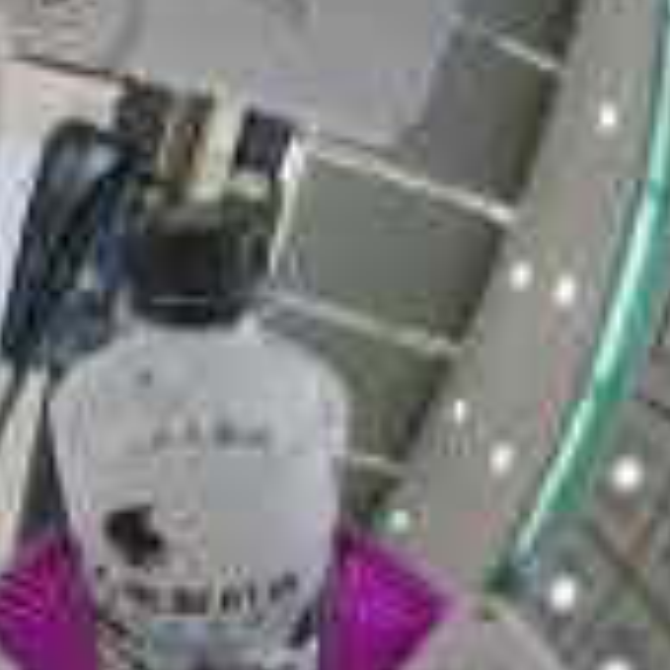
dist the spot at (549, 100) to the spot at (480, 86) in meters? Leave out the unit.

0.70

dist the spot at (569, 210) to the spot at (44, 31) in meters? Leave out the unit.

4.60

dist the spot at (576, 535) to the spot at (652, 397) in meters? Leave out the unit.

0.88

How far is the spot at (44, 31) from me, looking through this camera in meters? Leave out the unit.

0.25

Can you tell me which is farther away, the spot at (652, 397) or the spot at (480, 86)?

spot at (480, 86)

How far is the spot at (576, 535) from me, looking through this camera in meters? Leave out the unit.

3.11

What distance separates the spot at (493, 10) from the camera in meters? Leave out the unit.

4.69

